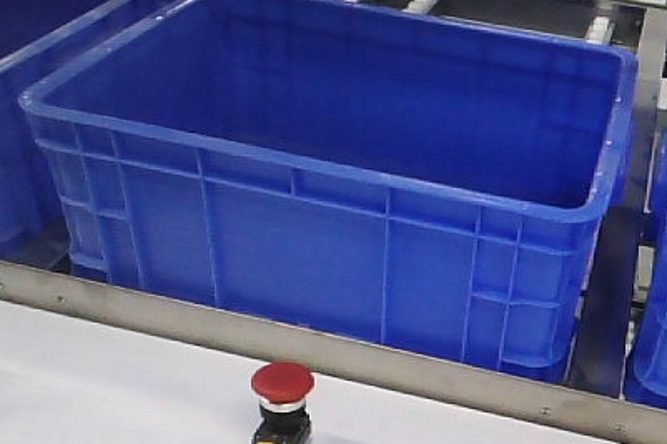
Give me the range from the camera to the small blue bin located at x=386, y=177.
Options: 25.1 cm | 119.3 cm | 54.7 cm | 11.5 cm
54.7 cm
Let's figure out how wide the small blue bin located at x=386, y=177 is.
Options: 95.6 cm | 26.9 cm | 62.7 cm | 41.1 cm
41.1 cm
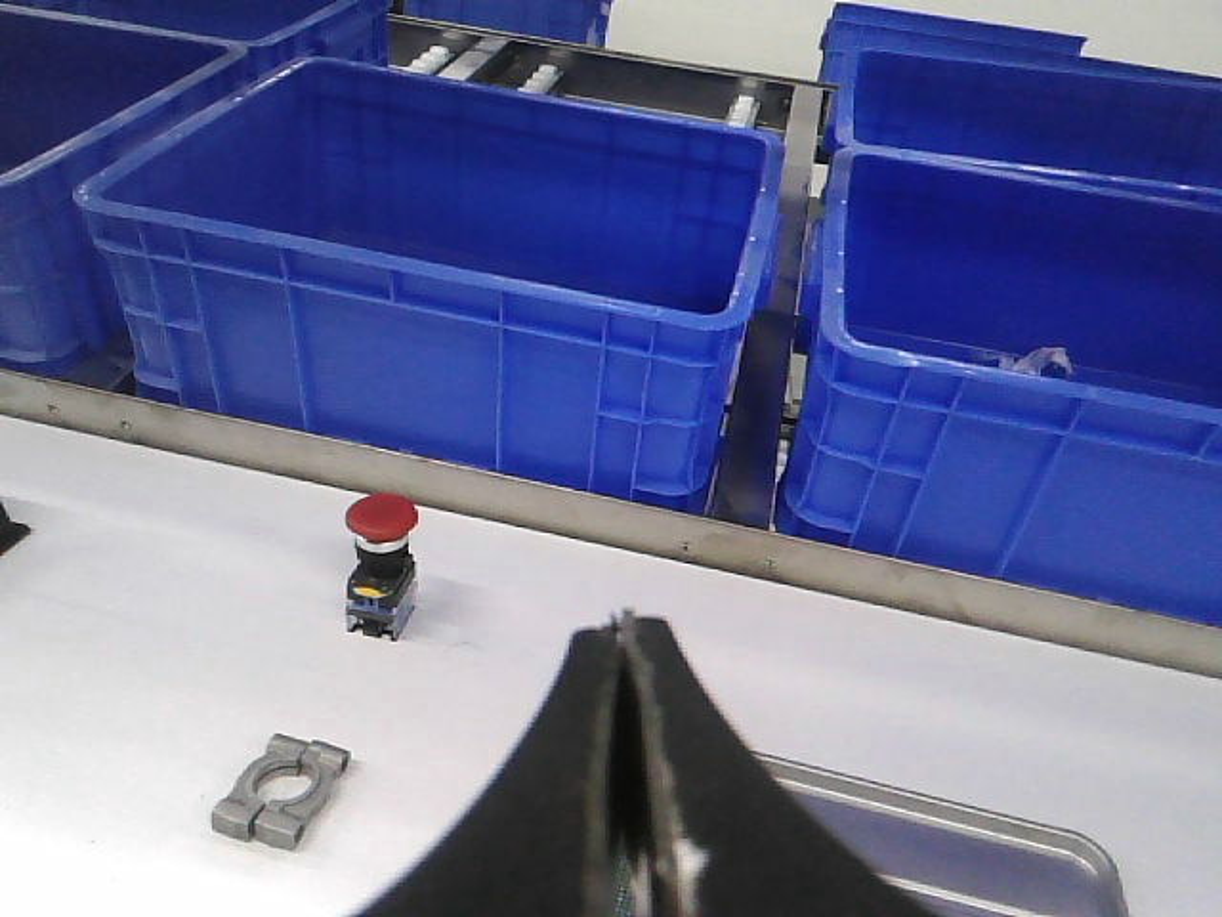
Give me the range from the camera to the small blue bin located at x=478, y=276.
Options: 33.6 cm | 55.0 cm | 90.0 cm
55.0 cm
